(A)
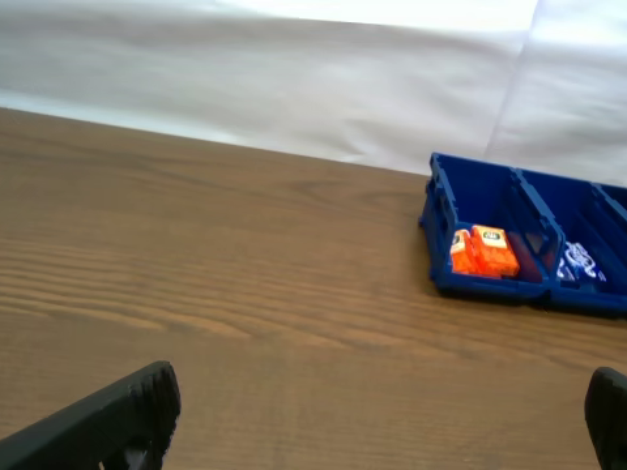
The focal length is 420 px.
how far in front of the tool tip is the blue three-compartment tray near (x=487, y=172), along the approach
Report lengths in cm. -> 40.5cm.
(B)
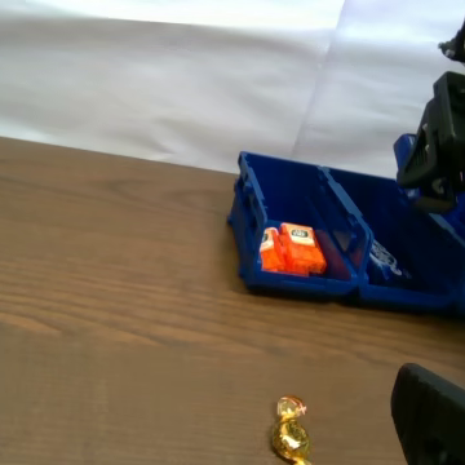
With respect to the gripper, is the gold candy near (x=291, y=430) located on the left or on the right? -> Right.
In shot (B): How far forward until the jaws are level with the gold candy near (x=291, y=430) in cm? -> 11.8cm.
